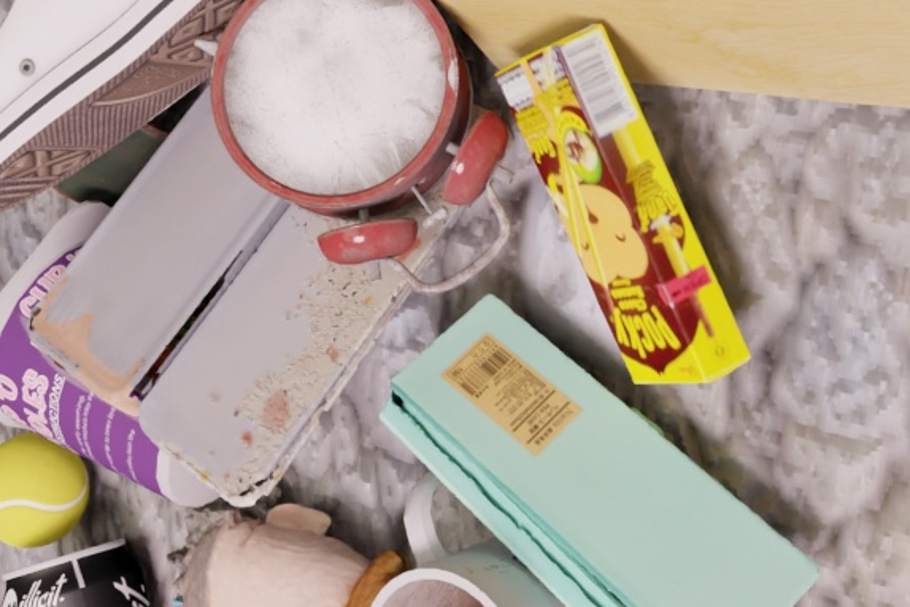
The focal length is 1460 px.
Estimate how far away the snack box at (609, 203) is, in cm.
60.5
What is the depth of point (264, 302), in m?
0.671
